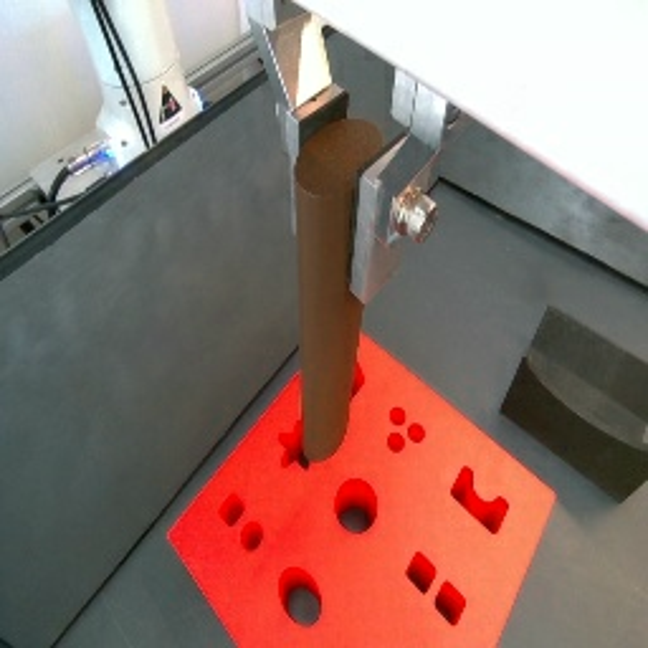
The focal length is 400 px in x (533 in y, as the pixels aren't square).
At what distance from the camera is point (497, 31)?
2.74 inches

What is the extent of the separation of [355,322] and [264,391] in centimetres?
29.9

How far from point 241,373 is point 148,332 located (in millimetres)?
99

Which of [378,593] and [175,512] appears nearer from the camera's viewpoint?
[378,593]

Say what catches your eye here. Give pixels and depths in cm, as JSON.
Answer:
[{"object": "red board", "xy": [429, 520], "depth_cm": 31.4}]

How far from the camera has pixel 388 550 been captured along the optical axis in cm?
30.5

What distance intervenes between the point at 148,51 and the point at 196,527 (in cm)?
43.7

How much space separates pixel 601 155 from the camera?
64mm

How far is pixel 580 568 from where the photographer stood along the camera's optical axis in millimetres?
338

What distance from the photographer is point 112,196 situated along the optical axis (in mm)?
398

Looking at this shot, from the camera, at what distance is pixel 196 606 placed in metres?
0.339

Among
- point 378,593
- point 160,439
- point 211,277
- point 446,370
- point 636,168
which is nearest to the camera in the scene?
point 636,168

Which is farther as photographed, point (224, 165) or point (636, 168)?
point (224, 165)

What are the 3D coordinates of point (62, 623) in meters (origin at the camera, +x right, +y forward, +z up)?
(-0.214, 0.330, -0.188)

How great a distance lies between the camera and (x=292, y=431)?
0.361m

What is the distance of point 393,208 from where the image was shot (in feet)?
0.345

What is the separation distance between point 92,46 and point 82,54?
32.8cm

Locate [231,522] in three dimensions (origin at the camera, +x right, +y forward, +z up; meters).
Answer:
(-0.074, 0.347, -0.129)
